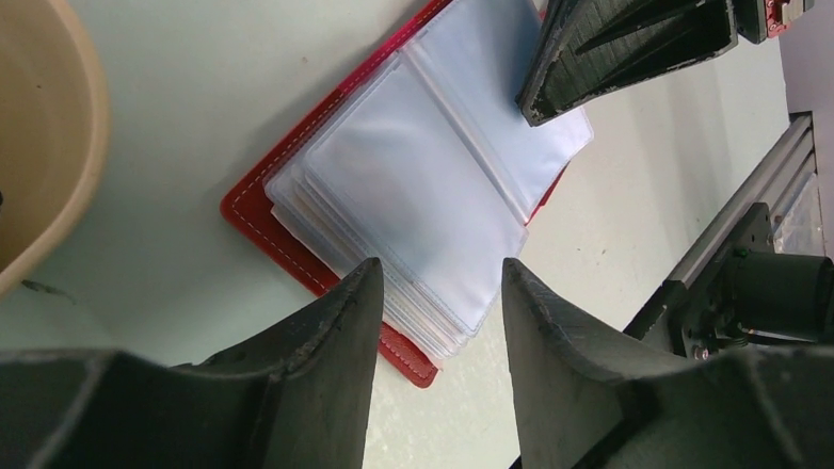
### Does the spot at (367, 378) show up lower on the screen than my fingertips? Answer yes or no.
Yes.

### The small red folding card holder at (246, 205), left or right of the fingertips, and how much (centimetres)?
Approximately 6.0 cm left.

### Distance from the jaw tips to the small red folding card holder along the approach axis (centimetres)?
About 1.0 cm, forward only.

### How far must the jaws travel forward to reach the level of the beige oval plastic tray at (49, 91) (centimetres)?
Estimated 0.8 cm.

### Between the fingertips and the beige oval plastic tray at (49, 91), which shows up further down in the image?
The fingertips are further down in the image.

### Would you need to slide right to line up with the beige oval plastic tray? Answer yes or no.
no

